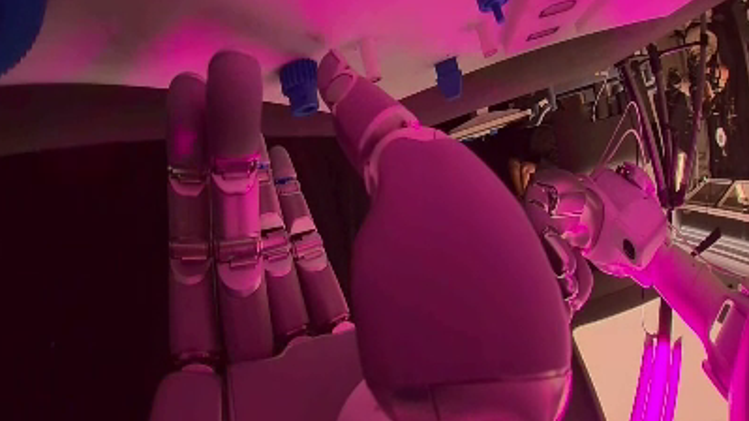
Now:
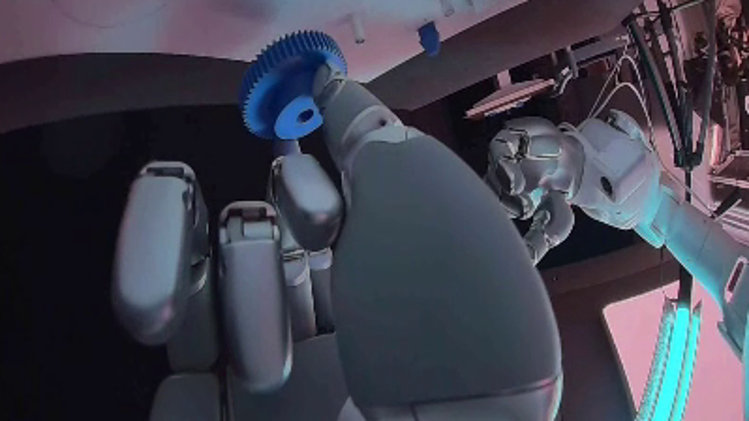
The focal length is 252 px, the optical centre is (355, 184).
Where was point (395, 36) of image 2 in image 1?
[404, 72]
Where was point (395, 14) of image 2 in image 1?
[418, 44]
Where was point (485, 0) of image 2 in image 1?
[524, 41]
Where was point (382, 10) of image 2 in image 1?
[405, 37]
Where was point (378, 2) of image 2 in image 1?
[404, 27]
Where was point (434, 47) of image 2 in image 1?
[456, 91]
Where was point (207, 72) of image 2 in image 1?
[150, 104]
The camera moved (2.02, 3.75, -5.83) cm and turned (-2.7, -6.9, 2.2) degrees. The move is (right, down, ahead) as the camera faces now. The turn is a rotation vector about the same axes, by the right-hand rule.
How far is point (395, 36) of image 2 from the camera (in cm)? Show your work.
In image 1: (404, 72)
Lens distortion: too large to triangulate
Depth by eye ≈ 23.8 cm
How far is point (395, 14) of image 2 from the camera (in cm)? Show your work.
In image 1: (418, 44)
Lens distortion: too large to triangulate
Depth by eye ≈ 19.7 cm
